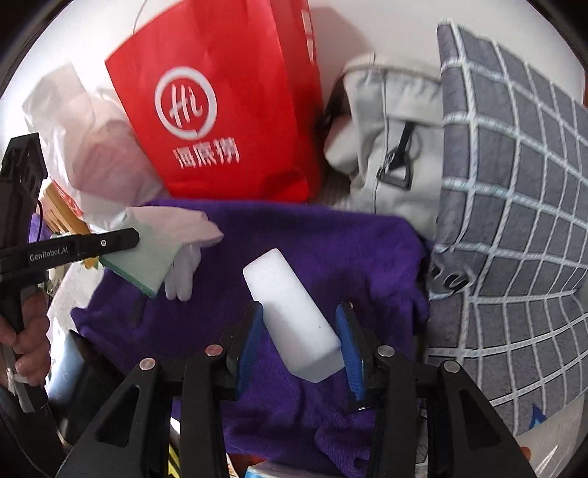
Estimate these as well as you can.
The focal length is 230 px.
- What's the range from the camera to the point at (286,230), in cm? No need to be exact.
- roughly 24 cm
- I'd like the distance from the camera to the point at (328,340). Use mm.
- roughly 99 mm
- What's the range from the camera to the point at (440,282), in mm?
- roughly 138 mm
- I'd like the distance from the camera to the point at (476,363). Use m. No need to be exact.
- roughly 0.11 m
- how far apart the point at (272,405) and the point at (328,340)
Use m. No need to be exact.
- roughly 0.09 m
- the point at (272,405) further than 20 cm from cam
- no
